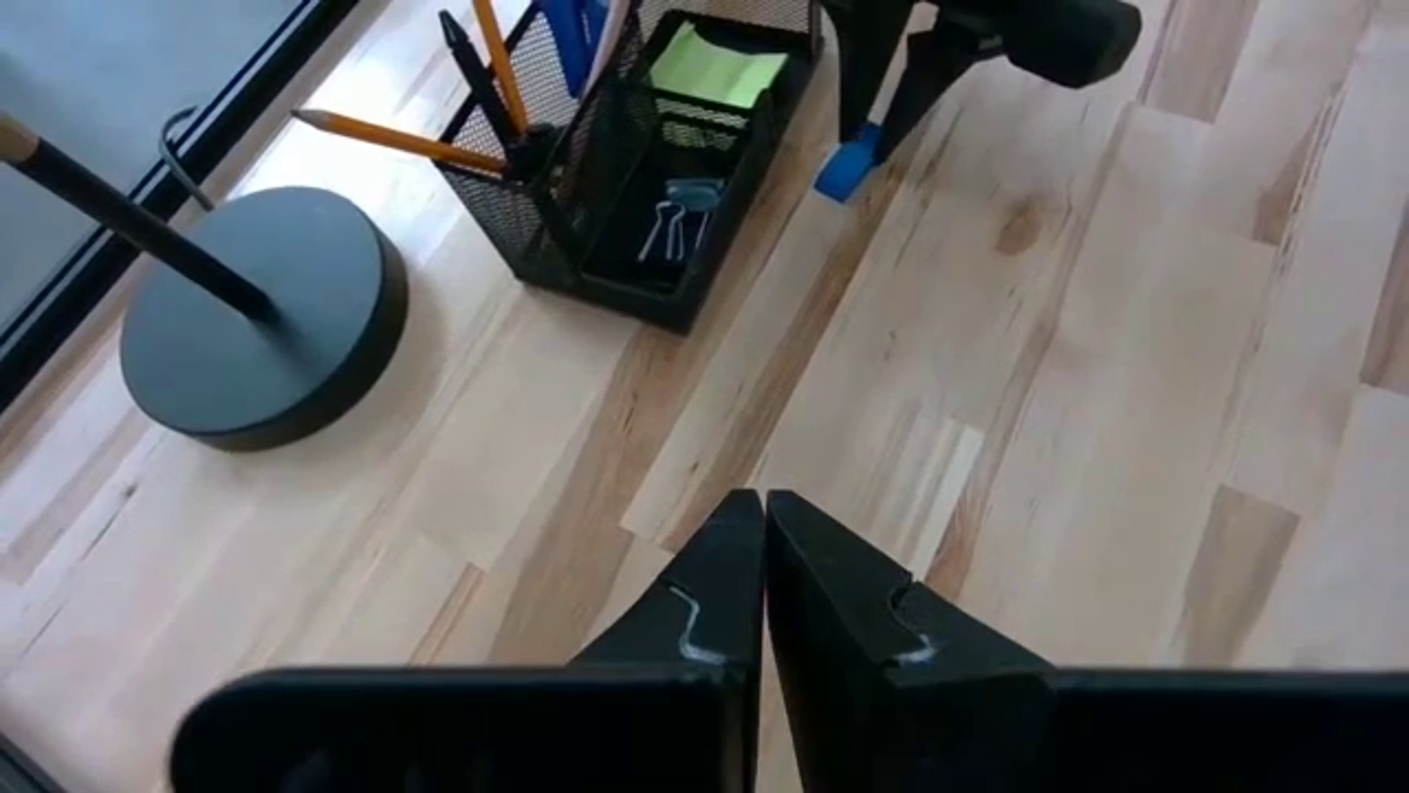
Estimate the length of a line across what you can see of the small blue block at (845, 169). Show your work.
Physical span ≈ 4.0 cm
Endpoints: (826, 194), (879, 127)
Span in the image = sqrt((879 - 826)^2 + (194 - 127)^2) = 85 px
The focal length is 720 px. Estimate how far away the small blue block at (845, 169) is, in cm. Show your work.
Distance = focal length * physical span / span in the image = 720 * 4.0 / 85 = 33.9 cm
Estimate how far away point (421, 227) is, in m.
0.417
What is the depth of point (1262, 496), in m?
0.293
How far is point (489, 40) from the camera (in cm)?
30.5
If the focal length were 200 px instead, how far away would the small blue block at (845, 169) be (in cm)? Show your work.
Distance = focal length * physical span / span in the image = 200 * 4.0 / 85 = 9.4 cm
